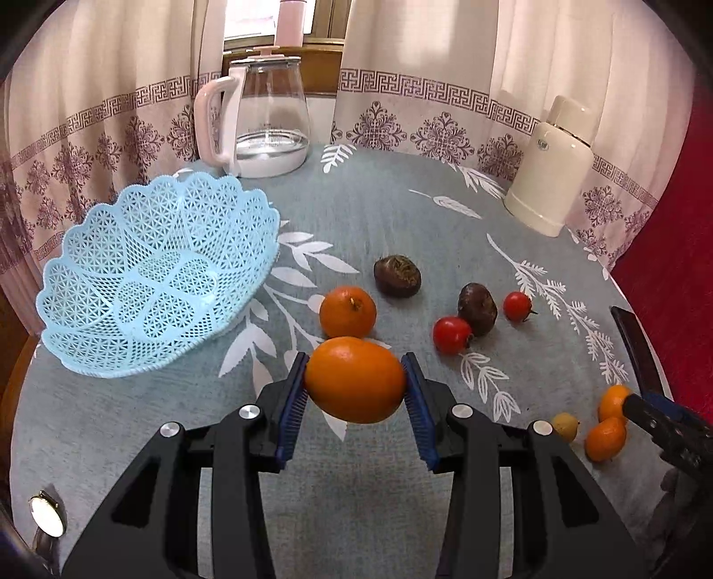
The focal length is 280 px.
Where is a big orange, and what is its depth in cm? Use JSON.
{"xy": [355, 378], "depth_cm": 9.6}
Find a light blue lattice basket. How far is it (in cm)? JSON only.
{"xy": [157, 272], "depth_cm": 20.3}
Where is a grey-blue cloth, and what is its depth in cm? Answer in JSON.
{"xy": [355, 507], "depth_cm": 11.5}
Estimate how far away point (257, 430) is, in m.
0.07
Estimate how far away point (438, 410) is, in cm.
7.8
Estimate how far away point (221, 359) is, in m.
0.17
